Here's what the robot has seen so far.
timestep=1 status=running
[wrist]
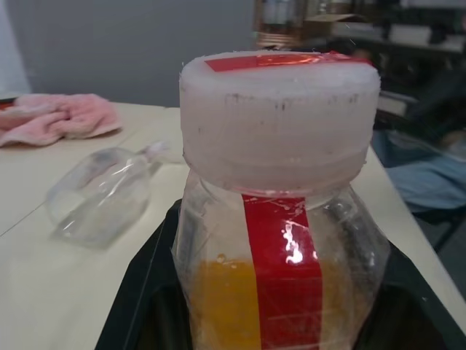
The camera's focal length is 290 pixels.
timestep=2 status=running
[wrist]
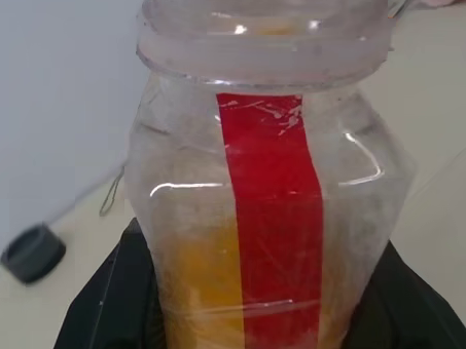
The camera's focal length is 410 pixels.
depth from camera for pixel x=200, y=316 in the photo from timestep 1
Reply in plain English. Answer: Around 0.062 meters.
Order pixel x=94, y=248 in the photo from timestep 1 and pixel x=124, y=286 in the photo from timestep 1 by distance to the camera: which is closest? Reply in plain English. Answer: That would be pixel x=124, y=286 in the photo from timestep 1.
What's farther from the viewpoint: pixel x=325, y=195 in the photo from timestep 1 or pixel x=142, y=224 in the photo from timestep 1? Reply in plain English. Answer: Pixel x=142, y=224 in the photo from timestep 1 is the farther one.
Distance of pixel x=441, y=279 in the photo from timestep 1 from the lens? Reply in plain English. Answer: Somewhere near 0.246 meters.
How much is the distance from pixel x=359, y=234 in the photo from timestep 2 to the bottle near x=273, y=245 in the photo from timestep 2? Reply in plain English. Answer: roughly 0.013 meters
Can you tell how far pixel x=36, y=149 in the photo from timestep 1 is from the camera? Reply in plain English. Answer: Somewhere near 0.434 meters.
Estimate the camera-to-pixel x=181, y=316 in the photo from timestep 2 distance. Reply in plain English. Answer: About 0.065 meters.
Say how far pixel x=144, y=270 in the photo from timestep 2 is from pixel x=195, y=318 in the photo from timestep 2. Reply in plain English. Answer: Somewhere around 0.011 meters.
